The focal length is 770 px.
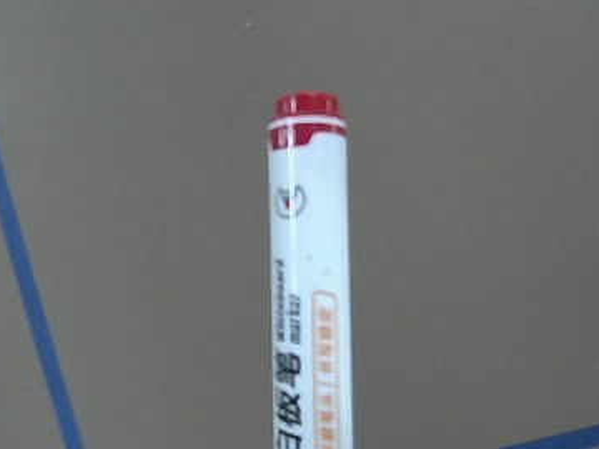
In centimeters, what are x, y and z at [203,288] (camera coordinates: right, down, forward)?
(-4.9, 3.3, 39.4)

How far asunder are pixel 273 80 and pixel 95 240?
124 millimetres

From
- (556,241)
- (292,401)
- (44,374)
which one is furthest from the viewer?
(44,374)

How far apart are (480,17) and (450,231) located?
0.346 feet

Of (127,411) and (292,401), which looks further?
(127,411)

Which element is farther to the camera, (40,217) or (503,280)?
(40,217)

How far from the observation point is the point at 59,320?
402 mm

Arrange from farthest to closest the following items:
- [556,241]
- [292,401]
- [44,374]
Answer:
[44,374], [556,241], [292,401]

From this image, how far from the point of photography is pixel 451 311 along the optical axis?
380 millimetres

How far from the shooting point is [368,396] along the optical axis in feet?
1.257

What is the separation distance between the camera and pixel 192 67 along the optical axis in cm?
40.0

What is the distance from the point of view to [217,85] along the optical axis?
39.8 cm

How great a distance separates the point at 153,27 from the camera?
403mm

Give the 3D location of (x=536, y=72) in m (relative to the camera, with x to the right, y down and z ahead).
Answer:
(0.114, -0.073, 0.381)

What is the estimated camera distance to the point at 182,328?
1.295ft

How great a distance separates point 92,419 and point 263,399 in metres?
0.092

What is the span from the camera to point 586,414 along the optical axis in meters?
0.372

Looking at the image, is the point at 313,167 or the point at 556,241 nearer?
the point at 313,167

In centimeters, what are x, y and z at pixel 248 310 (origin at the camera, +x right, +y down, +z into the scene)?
(-2.6, 4.4, 39.1)

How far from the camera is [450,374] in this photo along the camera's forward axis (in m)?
0.379

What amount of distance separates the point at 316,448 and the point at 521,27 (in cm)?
30.3

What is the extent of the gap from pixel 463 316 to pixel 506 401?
0.149 ft

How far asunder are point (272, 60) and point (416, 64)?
72 mm
